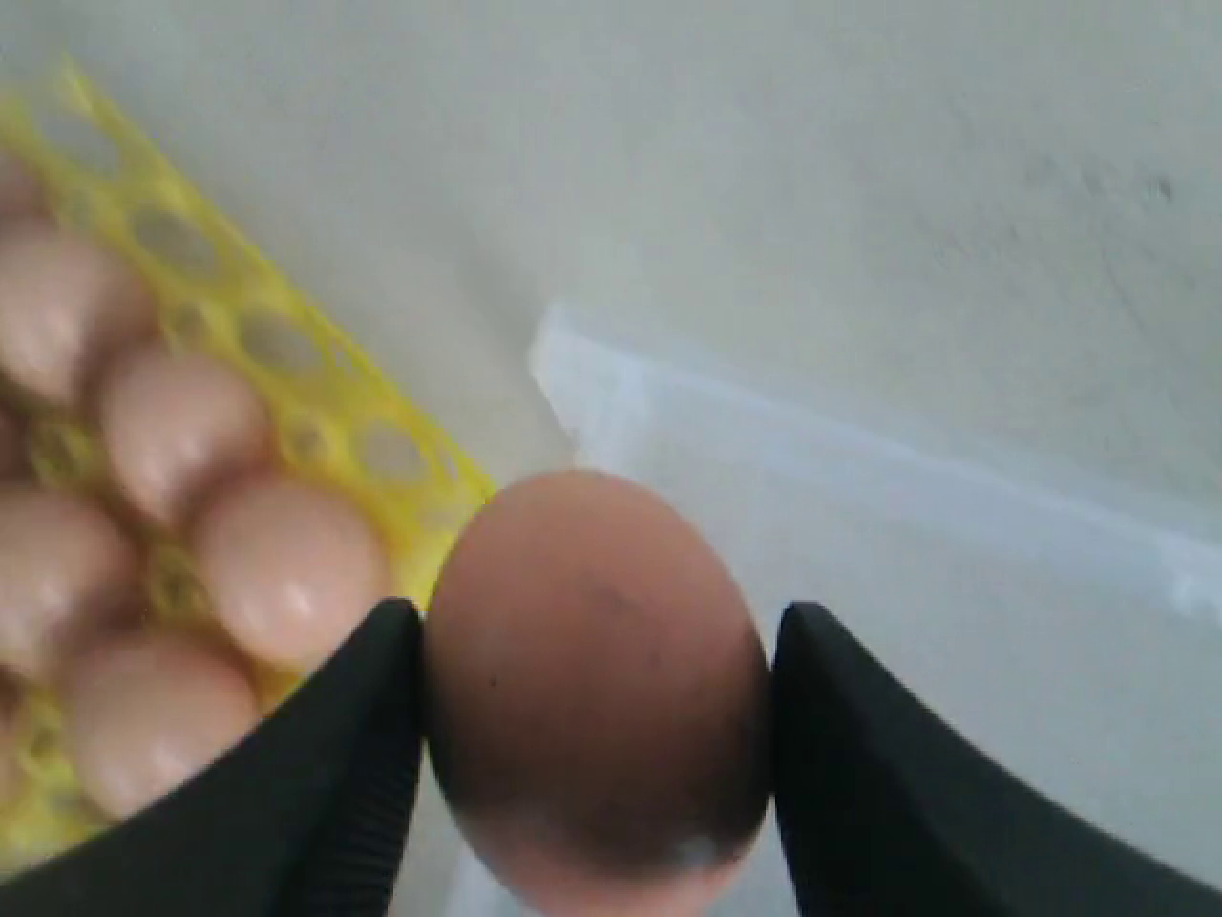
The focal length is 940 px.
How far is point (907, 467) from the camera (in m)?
0.29
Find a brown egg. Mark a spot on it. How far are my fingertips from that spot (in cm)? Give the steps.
Where the fingertips would meet: at (604, 670), depth ≈ 12.0 cm
Brown egg: at (596, 667), depth ≈ 9.9 cm
Ahead = object depth − fingertip depth = 9.9 − 12.0 = -2.1 cm
Right of the fingertips ≈ -0.1 cm
Down from the fingertips ≈ -0.6 cm
Straight-line distance = √(ahead² + right² + down²) = √((-2.1)² + (-0.1)² + (-0.6)²) = 2.2 cm
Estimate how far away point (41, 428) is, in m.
0.26
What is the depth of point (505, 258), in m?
0.31
